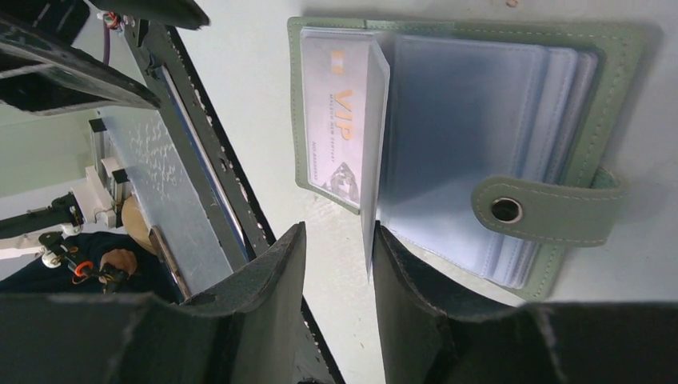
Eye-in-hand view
Euclidean distance, fingertips → the card holder near (589, 192)? approximately 91 mm
tcp to the pale VIP card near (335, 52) along the approach axis, how far approximately 79 mm
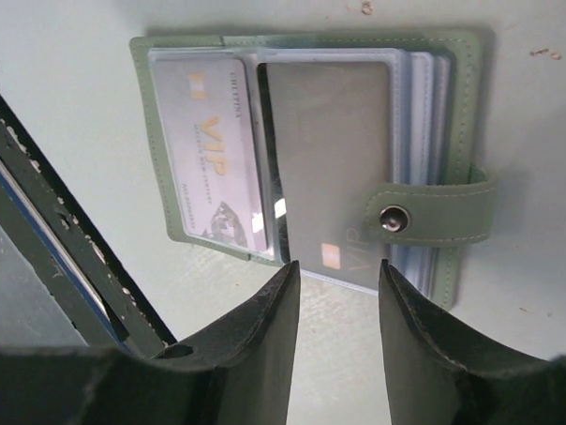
Euclidean distance, fingertips → the pale VIP card near (200, 80)? approximately 100 mm
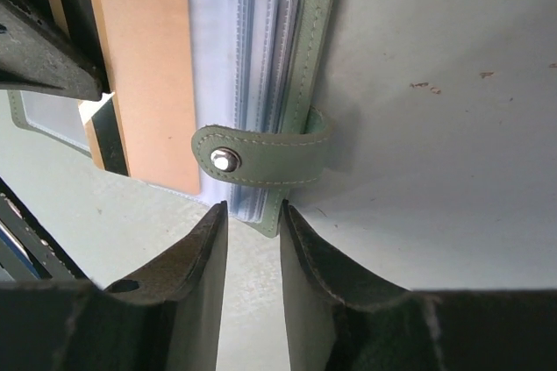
Euclidean distance, fingertips → the tan credit card? approximately 84 mm
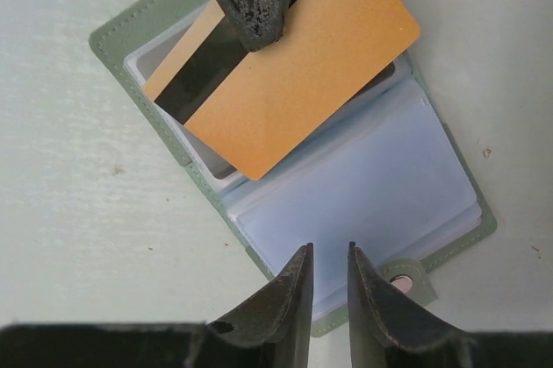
Euclidean distance, fingertips → the tan credit card? approximately 64 mm
